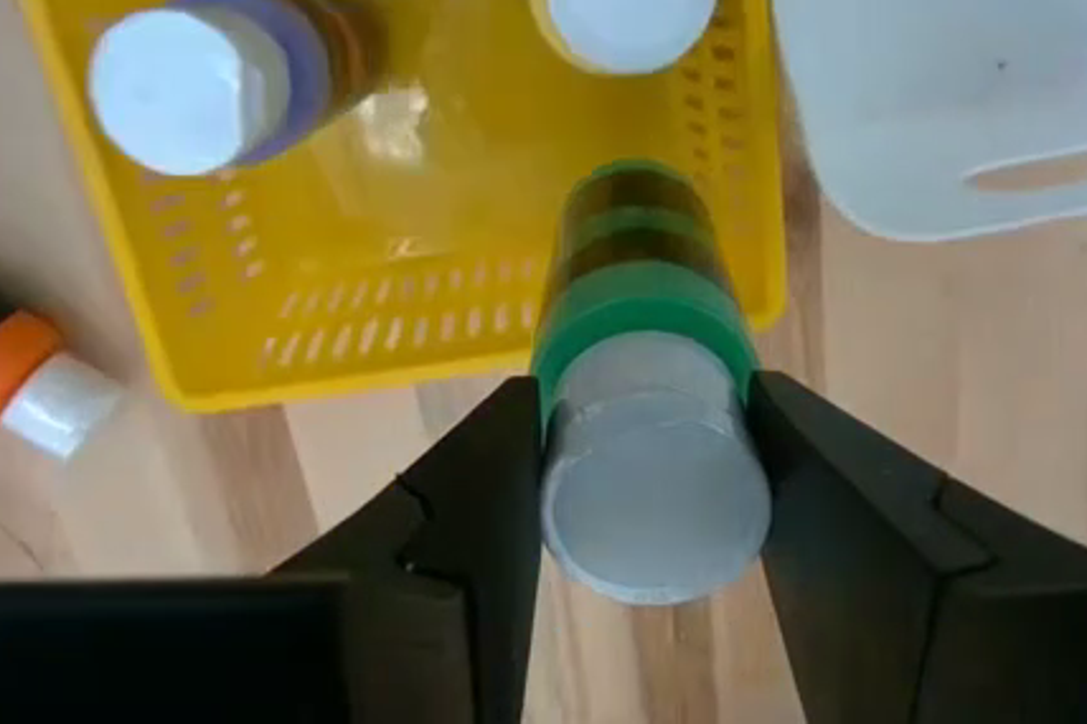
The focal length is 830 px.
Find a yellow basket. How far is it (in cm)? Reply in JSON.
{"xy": [331, 268], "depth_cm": 24.8}
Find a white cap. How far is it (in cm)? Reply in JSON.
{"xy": [191, 64], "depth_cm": 13.1}
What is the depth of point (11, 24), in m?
0.225
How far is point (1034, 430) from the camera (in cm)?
27.4
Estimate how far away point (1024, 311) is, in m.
0.260
